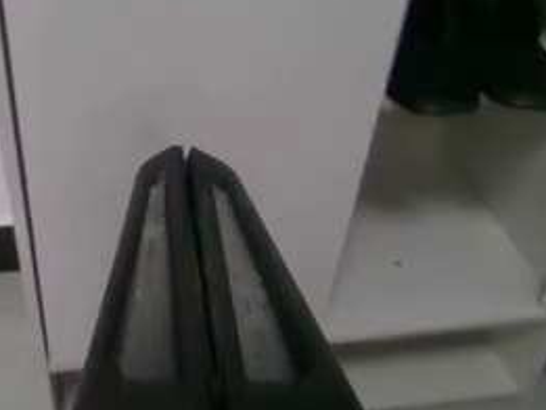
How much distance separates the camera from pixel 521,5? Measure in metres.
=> approx. 0.601 m
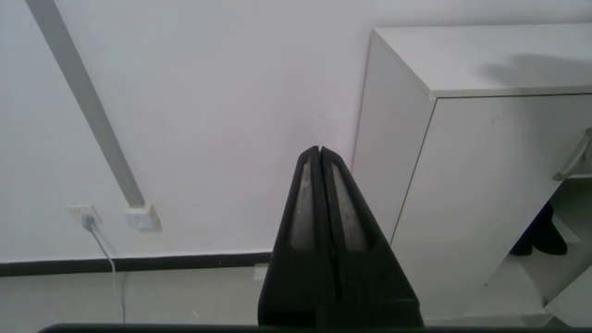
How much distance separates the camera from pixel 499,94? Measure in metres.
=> approx. 0.319 m
